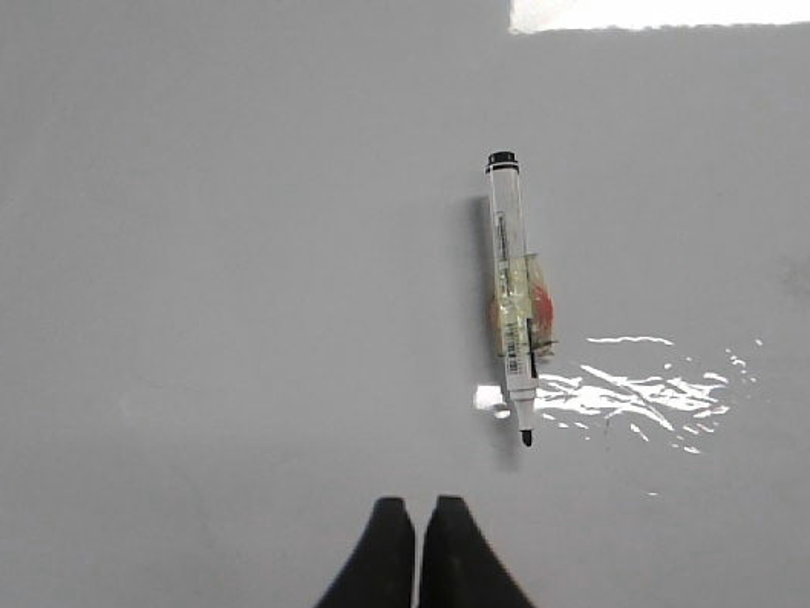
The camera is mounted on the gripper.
In the pointing direction, the distance still to close between the jaws and the marker is 23.5 cm.
Taken left-right from the claw, the marker is located 4.7 cm to the right.
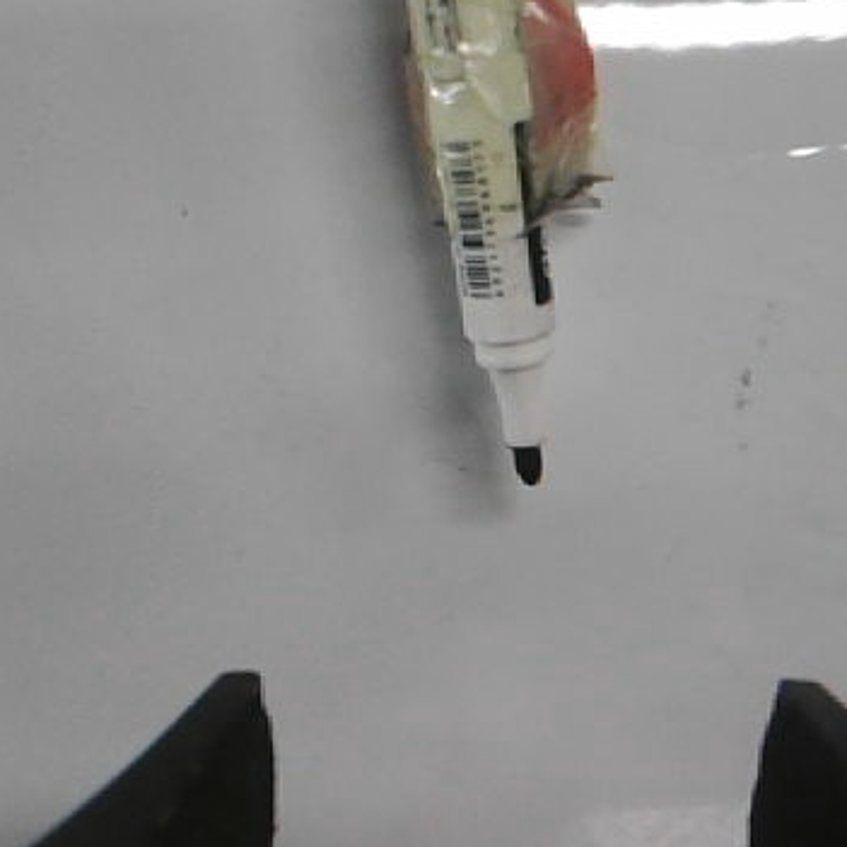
In the pointing direction, the distance still to close between the jaws and the marker at column 464, row 18 is 8.2 cm.
Taken left-right from the claw, the marker at column 464, row 18 is located 0.6 cm to the left.
